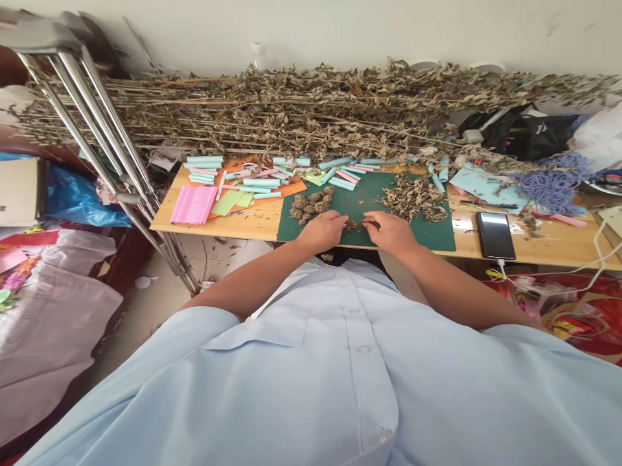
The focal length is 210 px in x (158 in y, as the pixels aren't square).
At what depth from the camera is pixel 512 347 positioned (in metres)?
0.20

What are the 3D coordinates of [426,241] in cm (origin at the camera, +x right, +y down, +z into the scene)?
(29.2, 2.9, 52.6)

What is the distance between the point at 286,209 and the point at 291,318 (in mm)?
379

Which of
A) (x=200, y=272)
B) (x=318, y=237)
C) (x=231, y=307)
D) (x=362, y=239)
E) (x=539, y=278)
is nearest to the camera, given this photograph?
(x=231, y=307)

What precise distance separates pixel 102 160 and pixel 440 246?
3.318 ft

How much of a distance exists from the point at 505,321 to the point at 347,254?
0.41 m

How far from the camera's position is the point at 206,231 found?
529mm

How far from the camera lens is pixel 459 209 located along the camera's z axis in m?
0.56

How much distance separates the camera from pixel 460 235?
535 millimetres

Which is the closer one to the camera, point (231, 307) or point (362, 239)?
point (231, 307)

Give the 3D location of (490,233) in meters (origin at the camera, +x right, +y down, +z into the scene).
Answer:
(0.447, 0.002, 0.520)

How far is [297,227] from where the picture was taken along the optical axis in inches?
20.78

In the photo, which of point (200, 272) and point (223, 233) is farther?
point (200, 272)

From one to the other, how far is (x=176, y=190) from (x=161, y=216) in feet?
0.35

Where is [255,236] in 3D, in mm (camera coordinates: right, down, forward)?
(-142, 11, 523)

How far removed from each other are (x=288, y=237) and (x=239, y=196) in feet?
0.69

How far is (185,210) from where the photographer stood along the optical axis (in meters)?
0.53

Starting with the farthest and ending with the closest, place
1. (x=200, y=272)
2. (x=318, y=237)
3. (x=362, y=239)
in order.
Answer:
(x=200, y=272) → (x=362, y=239) → (x=318, y=237)

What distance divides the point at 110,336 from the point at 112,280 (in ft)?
1.40

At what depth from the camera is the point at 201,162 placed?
58.9cm

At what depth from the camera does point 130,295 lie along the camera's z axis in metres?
1.13

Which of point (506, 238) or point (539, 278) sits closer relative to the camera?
point (506, 238)

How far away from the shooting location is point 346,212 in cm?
53.6
